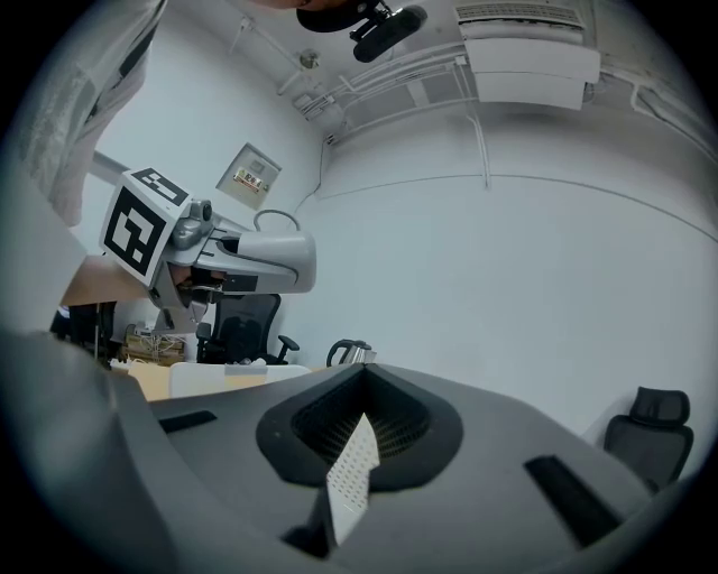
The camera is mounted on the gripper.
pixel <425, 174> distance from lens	1.10 m
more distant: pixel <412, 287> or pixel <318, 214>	pixel <318, 214>
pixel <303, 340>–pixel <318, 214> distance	1.26 m
